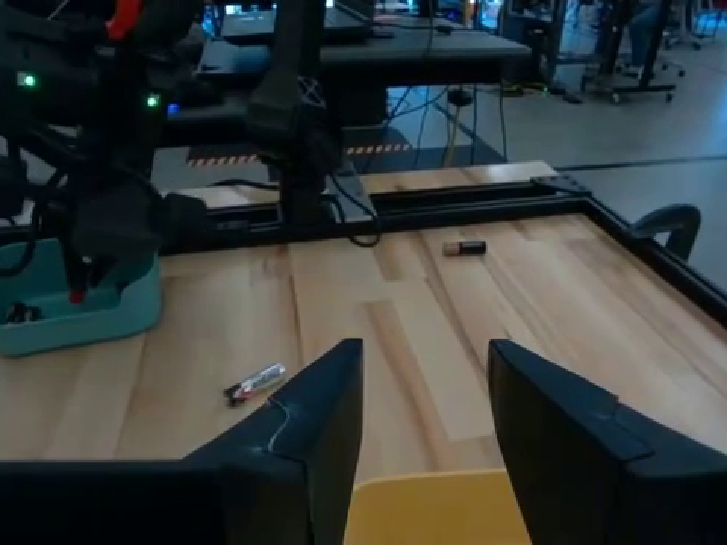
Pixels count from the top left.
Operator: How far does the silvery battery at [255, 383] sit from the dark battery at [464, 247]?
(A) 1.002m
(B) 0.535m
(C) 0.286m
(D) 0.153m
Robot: C
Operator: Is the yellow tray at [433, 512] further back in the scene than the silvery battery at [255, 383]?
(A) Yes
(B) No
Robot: B
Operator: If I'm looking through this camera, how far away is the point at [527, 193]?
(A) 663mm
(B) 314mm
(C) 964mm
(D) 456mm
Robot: A
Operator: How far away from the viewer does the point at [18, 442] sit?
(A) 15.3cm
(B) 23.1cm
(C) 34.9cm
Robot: C
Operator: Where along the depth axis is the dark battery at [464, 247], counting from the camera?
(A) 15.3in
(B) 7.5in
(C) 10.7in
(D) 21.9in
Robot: D
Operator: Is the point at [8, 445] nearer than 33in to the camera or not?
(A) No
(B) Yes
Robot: B
